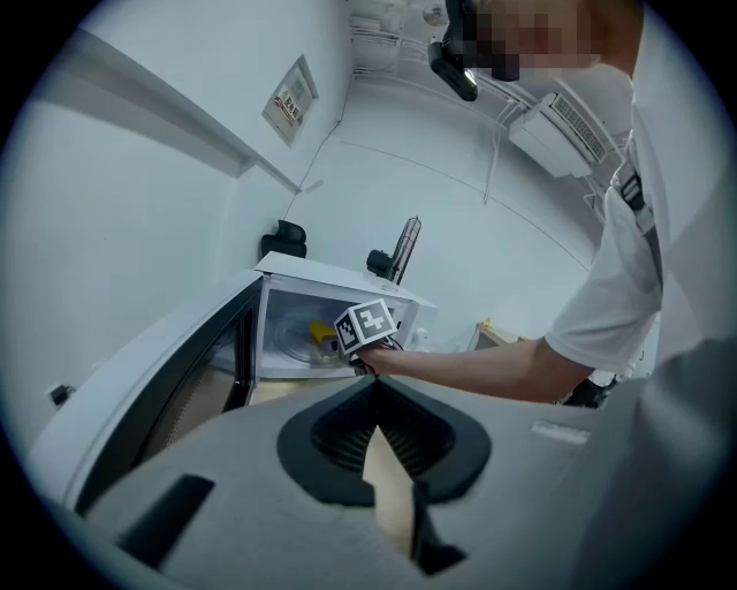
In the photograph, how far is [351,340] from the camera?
273mm

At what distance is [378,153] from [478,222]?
1260 mm

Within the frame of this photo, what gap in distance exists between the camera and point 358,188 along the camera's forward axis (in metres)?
1.551

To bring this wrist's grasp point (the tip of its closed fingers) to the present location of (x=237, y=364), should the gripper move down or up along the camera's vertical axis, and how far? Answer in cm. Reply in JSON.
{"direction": "down", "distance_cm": 6.9}

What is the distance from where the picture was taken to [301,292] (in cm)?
31.1

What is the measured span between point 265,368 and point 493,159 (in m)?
2.539

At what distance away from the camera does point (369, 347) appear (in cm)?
30.2

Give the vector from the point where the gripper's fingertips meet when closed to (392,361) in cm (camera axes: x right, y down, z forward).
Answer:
(2.5, 6.2, 16.7)

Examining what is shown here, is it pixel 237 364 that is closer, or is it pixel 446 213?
pixel 237 364

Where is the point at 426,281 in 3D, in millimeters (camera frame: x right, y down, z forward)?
(557, -107, 1737)

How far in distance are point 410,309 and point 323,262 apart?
1.440m

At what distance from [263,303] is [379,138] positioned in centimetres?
198.6

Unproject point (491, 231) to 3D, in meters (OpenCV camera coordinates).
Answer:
(1.292, -0.667, 1.621)

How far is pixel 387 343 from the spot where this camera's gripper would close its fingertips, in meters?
0.197

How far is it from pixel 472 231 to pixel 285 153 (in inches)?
72.60

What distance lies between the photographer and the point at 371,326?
0.880 feet

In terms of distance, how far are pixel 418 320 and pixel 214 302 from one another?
1.335 feet

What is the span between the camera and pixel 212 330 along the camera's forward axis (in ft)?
0.363

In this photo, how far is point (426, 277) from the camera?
5.670ft

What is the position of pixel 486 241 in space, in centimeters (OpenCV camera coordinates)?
(123.3, -55.0, 164.4)

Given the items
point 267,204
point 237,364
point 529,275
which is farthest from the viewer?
point 529,275

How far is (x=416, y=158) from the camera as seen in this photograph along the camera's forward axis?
1480mm

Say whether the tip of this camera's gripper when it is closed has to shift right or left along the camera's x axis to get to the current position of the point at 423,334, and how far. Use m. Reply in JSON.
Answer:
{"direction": "right", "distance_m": 0.125}

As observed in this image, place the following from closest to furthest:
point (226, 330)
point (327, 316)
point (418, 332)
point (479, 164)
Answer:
point (226, 330) < point (418, 332) < point (327, 316) < point (479, 164)

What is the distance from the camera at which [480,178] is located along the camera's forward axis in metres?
1.504

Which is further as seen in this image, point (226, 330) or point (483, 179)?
point (483, 179)

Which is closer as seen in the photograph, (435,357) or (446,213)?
(435,357)
